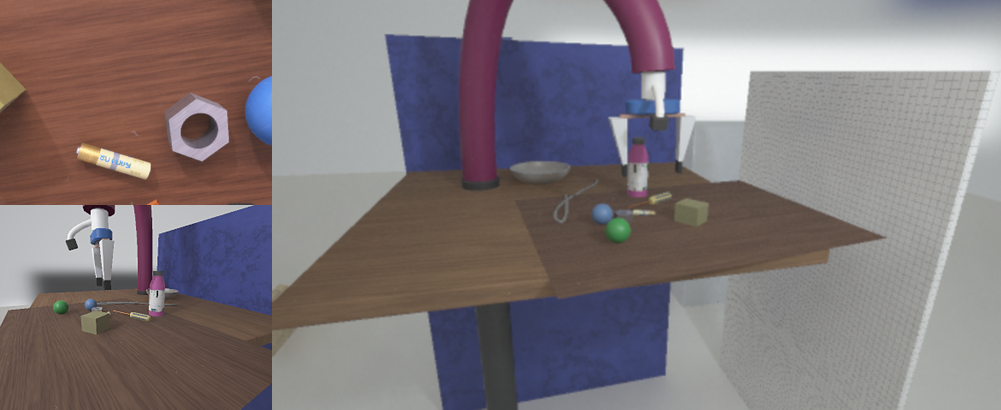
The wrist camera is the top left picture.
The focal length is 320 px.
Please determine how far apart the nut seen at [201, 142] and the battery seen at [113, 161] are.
5.3 cm.
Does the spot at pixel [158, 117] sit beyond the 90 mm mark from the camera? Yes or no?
Yes.
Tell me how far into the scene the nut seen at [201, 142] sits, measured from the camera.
18.8 cm.
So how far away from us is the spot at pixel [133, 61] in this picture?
18.4 cm.
